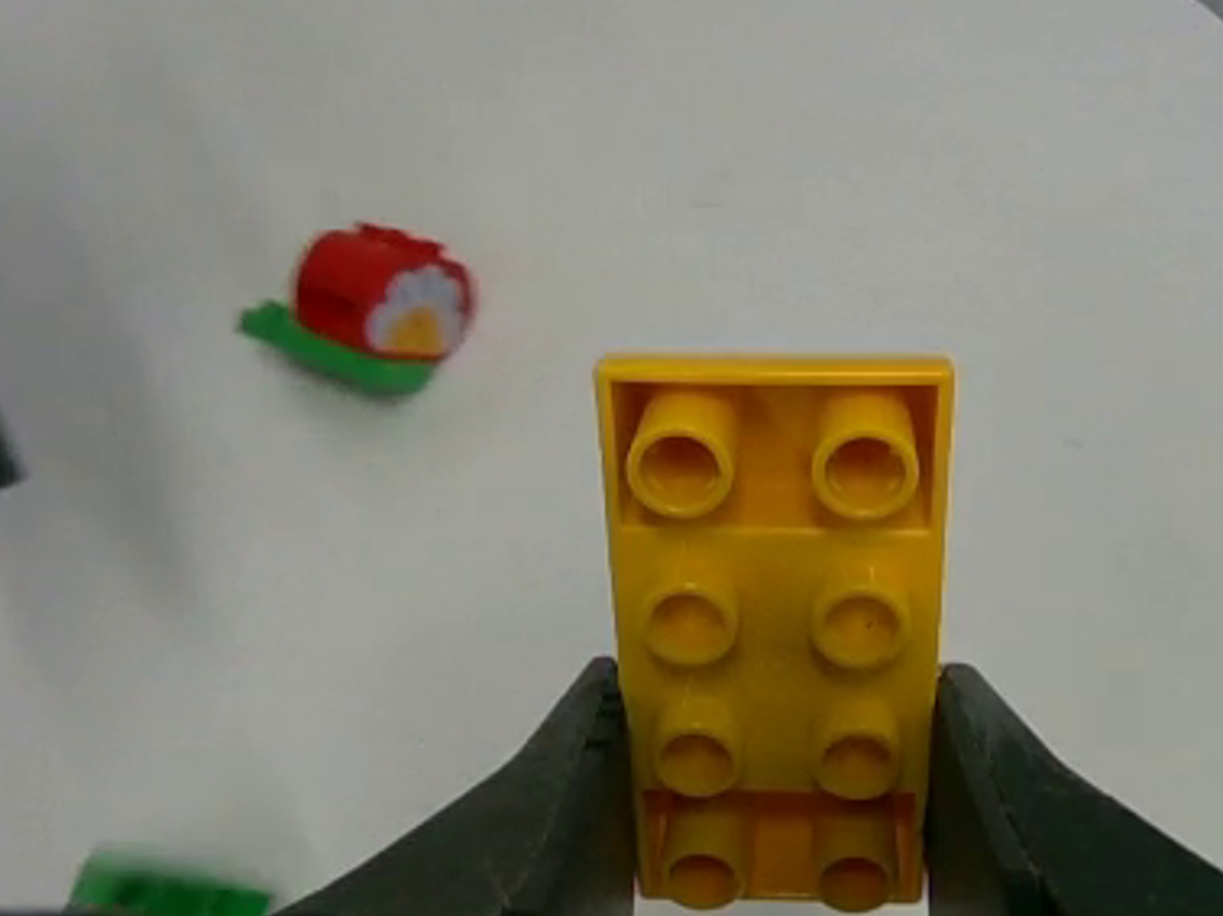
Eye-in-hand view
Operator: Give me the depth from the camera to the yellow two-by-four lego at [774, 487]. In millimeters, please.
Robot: Its depth is about 122 mm.
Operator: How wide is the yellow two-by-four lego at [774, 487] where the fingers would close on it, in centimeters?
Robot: I'd put it at 3.2 cm.
